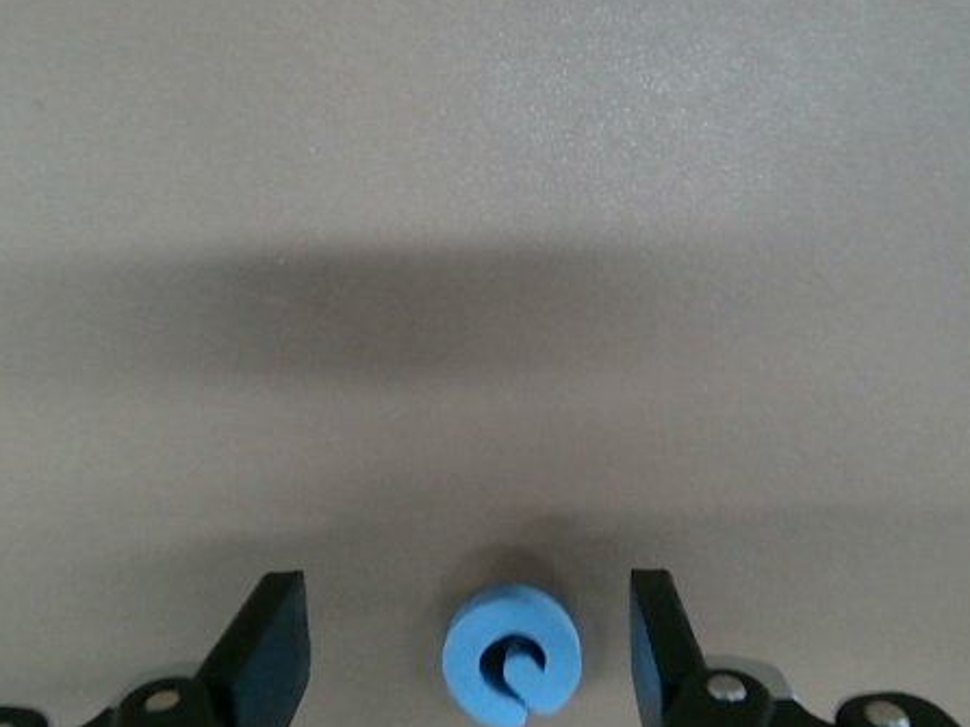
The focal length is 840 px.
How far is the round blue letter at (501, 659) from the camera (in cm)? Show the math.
True size ≈ 3.2 cm
Opposite edges: (448, 683), (575, 627)
Apparent size = sqrt((575 - 448)^2 + (683 - 627)^2) = 139 px
Distance = focal length * true size / apparent size = 840 * 3.2 / 139 = 19.3 cm
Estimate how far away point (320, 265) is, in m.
0.19
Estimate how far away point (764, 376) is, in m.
0.19
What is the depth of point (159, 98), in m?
0.18
